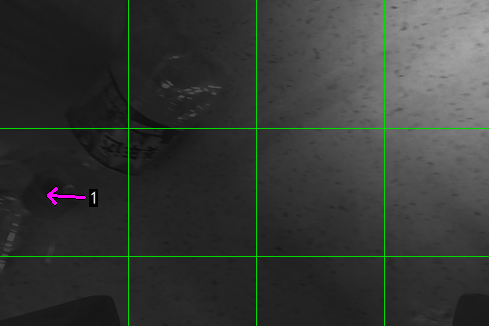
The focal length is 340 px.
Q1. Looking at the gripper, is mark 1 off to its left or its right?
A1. Left

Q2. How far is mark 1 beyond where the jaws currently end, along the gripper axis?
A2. 127mm

